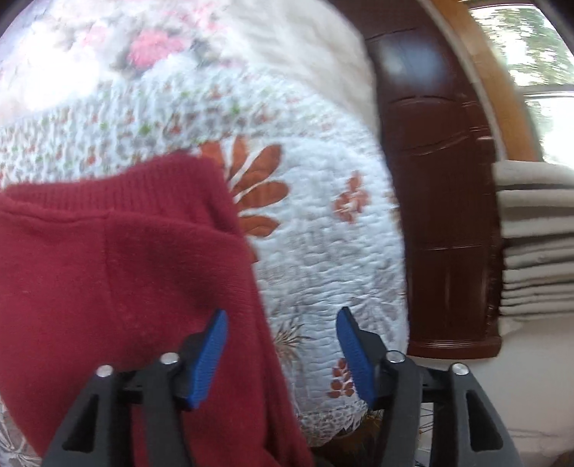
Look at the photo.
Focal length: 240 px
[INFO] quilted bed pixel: (320, 251)
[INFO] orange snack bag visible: No
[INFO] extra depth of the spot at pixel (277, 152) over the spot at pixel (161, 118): 64 millimetres
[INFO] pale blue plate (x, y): Not in view
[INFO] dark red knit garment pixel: (102, 281)
